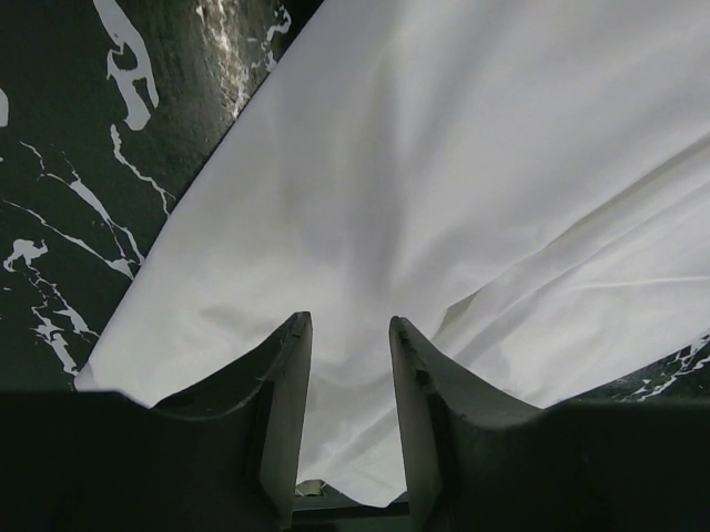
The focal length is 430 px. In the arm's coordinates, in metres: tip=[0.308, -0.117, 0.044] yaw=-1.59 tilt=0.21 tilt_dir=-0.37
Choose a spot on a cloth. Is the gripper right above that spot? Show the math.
Cloth: pixel (482, 171)
Spot straight below the gripper: (347, 282)
Error right in the image ≈ 0.044 m
Error up in the image ≈ 0.045 m
Image right, in the arm's axes = (cos(yaw), sin(yaw)) = (cos(-1.59), sin(-1.59)) = (-0.019, -1.000)
Image up, in the arm's axes = (-sin(yaw), cos(yaw)) = (1.000, -0.019)
Move = error right * image right + error up * image up = 0.044 * (-0.019, -1.000) + 0.045 * (1.000, -0.019) = (0.044, -0.045) m
Target = tip + move = (0.308, -0.117) + (0.044, -0.045) = (0.352, -0.162) m
Length of the move = sqrt(0.044^2 + (-0.045)^2) = 0.063 m
Lined up (within 0.02 m)? 0.063 >= 0.02, so no
